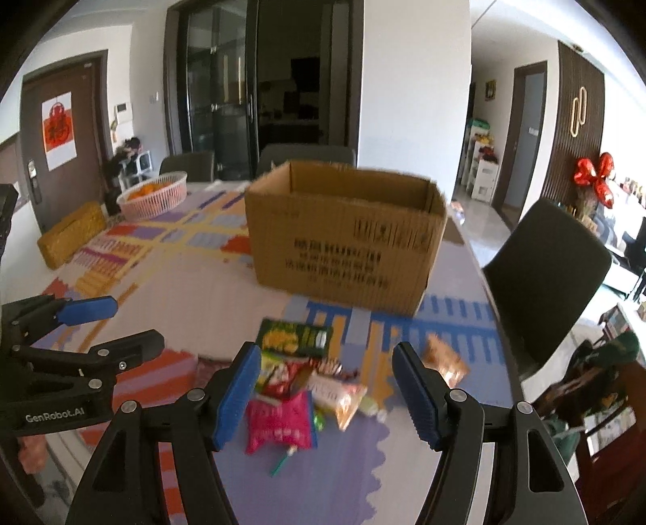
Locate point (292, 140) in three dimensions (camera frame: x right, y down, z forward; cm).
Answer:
(-48.0, -196.3, 313.7)

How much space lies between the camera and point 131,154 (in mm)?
1466

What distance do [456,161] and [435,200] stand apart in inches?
47.47

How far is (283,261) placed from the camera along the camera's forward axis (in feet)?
1.041

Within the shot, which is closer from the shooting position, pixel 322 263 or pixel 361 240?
pixel 361 240

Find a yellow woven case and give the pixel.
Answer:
(70, 238)

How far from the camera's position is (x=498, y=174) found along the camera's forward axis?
2600mm

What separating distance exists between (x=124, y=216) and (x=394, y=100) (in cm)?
135.8

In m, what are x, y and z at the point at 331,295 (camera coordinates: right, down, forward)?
(0.006, 0.022, 0.333)

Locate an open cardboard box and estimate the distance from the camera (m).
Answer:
[347, 238], 0.268 m

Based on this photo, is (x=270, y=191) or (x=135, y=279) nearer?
(x=270, y=191)

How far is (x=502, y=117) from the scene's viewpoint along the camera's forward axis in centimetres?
224.4

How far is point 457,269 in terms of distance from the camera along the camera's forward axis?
41.1 cm

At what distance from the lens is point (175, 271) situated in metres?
0.390

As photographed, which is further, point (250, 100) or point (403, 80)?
point (250, 100)

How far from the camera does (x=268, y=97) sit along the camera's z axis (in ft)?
9.800

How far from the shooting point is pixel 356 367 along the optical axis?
26.3 cm

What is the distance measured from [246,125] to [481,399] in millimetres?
1869

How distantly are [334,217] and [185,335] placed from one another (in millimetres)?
241
